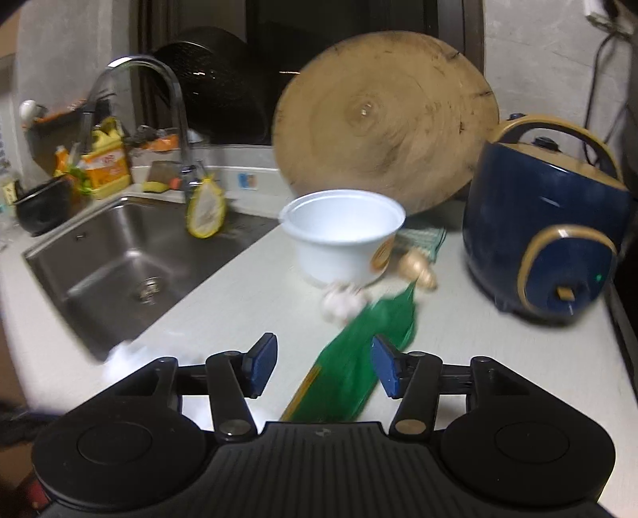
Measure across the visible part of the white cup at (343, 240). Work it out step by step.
Actual size ~ 11.4 cm
Edge pixels: (291, 240), (394, 240)
Apparent size = 394 - 291 = 103 px
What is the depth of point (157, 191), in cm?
72.0
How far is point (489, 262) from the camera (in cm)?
28.7
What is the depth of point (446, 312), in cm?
31.3
